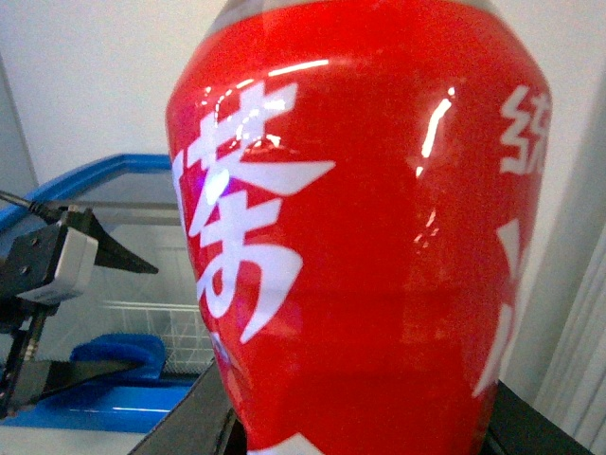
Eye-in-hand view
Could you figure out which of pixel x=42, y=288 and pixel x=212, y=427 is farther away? pixel x=42, y=288
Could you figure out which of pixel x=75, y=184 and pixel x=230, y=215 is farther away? pixel x=75, y=184
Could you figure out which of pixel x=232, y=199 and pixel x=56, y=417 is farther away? pixel x=56, y=417
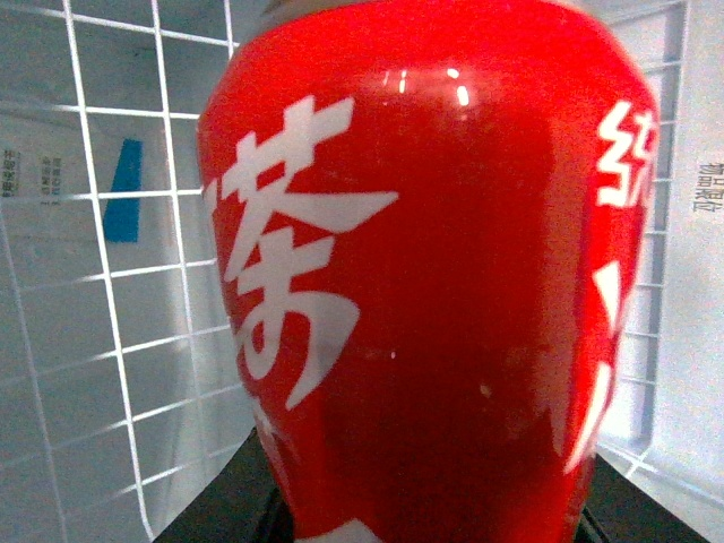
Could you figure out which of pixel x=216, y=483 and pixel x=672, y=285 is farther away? pixel x=672, y=285
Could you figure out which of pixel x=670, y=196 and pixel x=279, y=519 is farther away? pixel x=670, y=196
